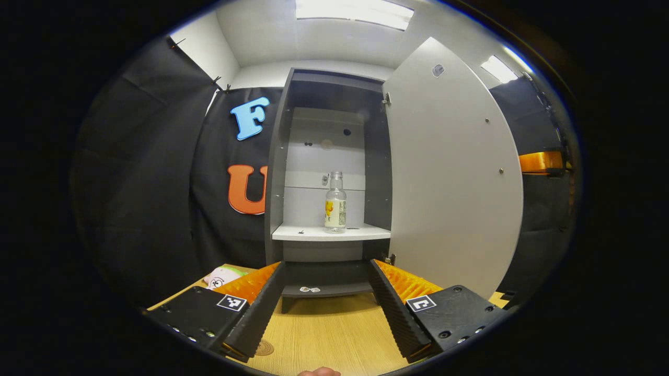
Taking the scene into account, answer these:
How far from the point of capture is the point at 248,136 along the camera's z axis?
31.37 inches

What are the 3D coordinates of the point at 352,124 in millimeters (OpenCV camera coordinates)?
(89, -335, 710)

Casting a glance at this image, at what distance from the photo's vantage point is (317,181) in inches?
26.13

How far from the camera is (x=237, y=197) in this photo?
73.6 centimetres

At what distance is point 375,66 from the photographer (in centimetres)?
128.3

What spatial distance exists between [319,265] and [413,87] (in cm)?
72.4

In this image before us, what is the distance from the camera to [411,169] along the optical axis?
14.59 inches

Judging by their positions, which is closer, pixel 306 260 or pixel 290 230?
pixel 290 230

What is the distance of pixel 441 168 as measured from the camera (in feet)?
0.899

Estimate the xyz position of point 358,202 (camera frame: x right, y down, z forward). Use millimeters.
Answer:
(105, 68, 686)

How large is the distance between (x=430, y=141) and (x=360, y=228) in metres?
0.362

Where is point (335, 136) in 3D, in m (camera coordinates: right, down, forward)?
(0.010, -0.258, 0.692)

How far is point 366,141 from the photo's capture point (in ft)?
2.257

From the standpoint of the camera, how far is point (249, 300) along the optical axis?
0.241ft

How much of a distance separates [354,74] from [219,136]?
2.550 feet

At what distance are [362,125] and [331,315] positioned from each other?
86.7cm

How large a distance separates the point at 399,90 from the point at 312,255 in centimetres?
72.3

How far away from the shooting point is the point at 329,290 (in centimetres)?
38.4

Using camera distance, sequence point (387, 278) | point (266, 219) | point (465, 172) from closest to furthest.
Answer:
1. point (387, 278)
2. point (465, 172)
3. point (266, 219)

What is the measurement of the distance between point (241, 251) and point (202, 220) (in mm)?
289

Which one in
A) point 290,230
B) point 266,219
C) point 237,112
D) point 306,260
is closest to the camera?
point 266,219

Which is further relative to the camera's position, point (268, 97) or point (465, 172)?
point (268, 97)
